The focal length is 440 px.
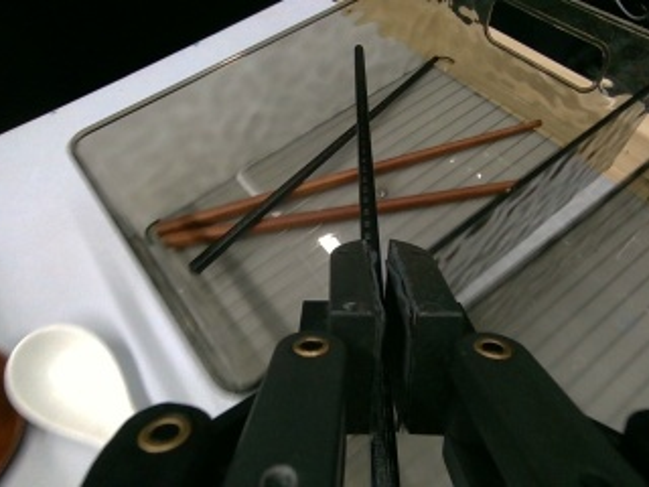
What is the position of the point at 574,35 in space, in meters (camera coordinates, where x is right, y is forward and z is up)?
(0.142, 0.245, 0.118)

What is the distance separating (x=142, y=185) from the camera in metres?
0.25

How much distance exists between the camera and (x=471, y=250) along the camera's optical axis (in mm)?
187

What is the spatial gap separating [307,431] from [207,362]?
104mm

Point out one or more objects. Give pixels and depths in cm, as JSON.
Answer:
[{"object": "bin", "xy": [134, 252], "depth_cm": 17.1}]

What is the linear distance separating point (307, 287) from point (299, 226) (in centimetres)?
4.1

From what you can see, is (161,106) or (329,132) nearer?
(161,106)

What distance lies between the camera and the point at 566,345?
20.9 centimetres

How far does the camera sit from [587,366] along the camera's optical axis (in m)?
0.20

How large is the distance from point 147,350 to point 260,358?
0.06 metres

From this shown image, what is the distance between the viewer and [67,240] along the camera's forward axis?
27.3 cm

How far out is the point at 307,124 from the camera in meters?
0.30

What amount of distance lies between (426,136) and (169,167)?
163 mm

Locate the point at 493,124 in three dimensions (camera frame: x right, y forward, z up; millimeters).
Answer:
(113, 291, 79)

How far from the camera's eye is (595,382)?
19.8 centimetres

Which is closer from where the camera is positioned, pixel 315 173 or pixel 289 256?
pixel 289 256

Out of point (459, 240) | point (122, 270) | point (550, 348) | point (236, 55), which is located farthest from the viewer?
point (122, 270)

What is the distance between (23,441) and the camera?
0.689ft
